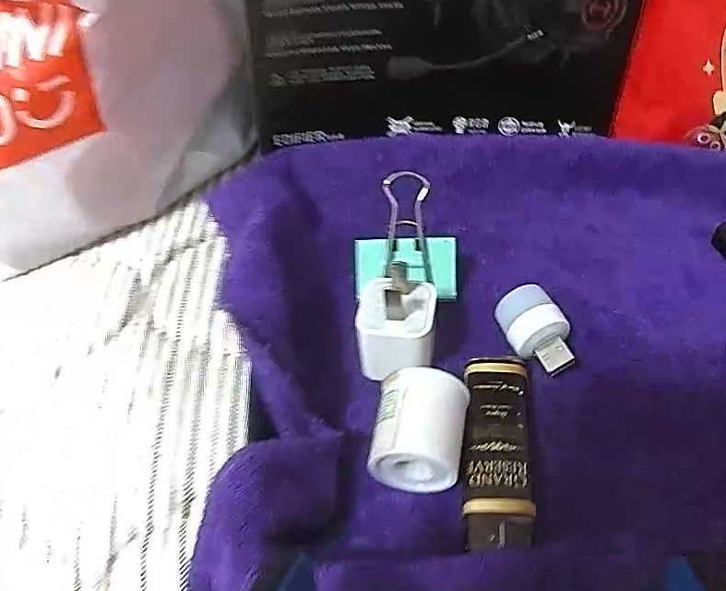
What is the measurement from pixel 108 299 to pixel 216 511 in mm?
161

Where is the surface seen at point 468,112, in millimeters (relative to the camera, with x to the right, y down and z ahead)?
(55, -106, 310)

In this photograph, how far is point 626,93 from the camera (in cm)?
29.3

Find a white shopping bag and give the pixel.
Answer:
(13, 63)

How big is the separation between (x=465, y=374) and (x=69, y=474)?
0.536ft

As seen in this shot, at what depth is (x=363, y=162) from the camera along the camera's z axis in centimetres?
26.9

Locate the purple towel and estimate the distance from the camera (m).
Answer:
(622,227), 0.269 m

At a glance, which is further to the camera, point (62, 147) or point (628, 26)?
point (628, 26)

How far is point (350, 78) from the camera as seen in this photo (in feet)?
0.965

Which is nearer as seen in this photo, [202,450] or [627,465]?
[627,465]

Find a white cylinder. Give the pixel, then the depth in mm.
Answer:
(416, 430), 166 mm

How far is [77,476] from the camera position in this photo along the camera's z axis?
199mm

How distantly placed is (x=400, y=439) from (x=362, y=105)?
0.678 feet

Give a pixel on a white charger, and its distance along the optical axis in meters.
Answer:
[396, 325], 0.193 meters

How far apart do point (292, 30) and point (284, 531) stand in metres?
0.240

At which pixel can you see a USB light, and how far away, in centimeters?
[537,322], 20.0 centimeters

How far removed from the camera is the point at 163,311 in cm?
25.7

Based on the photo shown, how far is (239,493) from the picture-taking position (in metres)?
0.147

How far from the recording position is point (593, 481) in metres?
0.174

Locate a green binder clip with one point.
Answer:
(406,256)

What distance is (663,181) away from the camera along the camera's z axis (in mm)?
273

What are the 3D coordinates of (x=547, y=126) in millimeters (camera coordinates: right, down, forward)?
(104, -104, 315)

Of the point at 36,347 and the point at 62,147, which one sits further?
the point at 36,347
